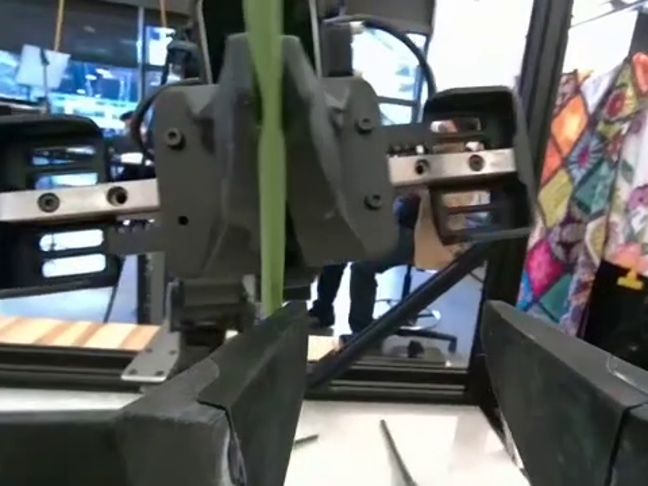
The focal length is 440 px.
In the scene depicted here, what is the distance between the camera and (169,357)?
0.580 metres

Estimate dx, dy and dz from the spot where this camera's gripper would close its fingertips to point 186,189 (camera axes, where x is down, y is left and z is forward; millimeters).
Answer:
(-36, 57, 21)

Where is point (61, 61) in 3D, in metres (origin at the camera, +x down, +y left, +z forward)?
(-1.555, 2.240, 3.886)

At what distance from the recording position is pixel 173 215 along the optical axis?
0.424 ft

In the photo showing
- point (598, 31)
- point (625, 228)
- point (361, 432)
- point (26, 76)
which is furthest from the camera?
point (26, 76)

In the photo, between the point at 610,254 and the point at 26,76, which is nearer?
the point at 610,254

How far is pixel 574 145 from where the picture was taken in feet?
8.523

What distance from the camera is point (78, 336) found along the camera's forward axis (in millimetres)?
657

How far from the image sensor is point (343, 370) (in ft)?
1.792

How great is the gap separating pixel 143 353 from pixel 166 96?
1.736 feet

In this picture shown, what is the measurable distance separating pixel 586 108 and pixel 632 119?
1.228 feet

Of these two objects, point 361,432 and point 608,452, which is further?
point 361,432

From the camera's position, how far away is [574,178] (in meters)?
2.615

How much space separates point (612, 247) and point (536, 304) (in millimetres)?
745

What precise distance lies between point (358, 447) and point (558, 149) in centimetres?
277.7

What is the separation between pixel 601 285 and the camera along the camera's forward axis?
92.65 inches

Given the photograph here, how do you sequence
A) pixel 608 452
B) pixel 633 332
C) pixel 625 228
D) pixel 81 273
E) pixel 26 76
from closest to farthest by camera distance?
pixel 608 452, pixel 81 273, pixel 633 332, pixel 625 228, pixel 26 76

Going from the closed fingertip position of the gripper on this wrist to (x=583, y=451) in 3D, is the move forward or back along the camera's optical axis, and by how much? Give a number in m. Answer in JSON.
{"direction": "back", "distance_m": 0.045}

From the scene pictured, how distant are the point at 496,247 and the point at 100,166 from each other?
18.00 inches

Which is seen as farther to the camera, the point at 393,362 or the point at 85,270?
the point at 393,362

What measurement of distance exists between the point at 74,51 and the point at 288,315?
4667 mm

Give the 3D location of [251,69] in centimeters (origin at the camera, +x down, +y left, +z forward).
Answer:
(-2.9, 1.2, 7.4)

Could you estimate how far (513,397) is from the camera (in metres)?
0.085

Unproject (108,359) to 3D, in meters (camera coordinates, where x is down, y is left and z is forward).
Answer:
(0.149, 0.273, 0.573)

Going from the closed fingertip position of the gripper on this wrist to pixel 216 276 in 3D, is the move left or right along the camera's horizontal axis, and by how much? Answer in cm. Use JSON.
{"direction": "left", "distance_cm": 5.0}

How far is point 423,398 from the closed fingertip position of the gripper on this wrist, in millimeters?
497

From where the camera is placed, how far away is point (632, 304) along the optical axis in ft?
6.999
